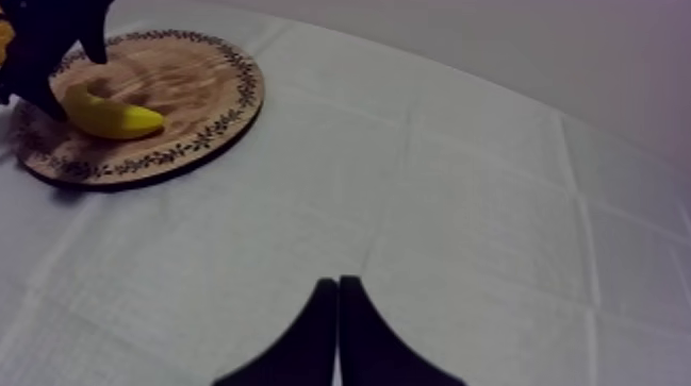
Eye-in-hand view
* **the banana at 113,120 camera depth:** 33.1 cm
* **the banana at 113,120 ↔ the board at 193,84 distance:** 11.7 cm
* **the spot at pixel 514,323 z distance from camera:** 30.6 cm
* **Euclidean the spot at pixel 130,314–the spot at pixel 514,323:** 29.2 cm
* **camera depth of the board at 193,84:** 42.6 cm
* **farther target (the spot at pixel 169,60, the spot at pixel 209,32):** The spot at pixel 209,32
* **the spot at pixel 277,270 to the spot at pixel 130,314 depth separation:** 5.2 cm
